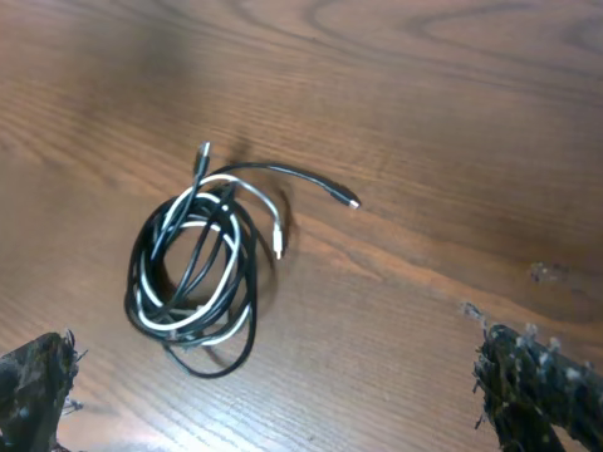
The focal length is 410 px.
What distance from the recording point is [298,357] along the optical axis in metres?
0.320

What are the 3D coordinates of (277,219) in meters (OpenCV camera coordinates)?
(-0.021, -0.006, 0.343)

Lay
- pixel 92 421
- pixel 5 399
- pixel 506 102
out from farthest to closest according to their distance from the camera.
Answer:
1. pixel 506 102
2. pixel 92 421
3. pixel 5 399

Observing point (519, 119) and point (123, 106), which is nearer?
point (519, 119)

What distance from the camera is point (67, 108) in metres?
0.440

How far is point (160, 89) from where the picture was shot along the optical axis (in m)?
0.425

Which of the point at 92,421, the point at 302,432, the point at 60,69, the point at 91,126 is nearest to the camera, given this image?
the point at 302,432

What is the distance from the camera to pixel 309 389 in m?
0.311

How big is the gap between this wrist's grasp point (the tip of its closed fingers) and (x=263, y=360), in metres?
0.241

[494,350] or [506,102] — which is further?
[506,102]

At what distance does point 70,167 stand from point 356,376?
0.351m

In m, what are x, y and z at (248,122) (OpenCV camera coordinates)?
(-0.053, -0.101, 0.393)

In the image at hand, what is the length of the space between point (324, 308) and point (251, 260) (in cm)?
7.1

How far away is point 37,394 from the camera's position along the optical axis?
0.263 ft

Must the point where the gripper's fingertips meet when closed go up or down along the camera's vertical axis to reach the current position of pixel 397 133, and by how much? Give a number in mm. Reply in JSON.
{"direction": "up", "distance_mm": 115}

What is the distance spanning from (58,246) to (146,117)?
160 millimetres

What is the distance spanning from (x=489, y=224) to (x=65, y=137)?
42.8 cm

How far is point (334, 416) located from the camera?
0.303m

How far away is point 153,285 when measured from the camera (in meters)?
0.338

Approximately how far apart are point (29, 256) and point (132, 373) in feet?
0.559

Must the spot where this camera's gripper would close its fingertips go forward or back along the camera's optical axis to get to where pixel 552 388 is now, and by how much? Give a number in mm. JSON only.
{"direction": "back", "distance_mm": 21}

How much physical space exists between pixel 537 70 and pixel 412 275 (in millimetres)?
208

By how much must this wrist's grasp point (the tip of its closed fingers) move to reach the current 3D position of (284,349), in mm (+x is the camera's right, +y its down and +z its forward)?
(-6, 64, 228)

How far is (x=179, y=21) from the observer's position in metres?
0.451

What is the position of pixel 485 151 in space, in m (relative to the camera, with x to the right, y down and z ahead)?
(0.150, -0.061, 0.347)

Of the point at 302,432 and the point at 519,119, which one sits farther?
the point at 519,119

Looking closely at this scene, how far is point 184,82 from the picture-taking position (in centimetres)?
42.2
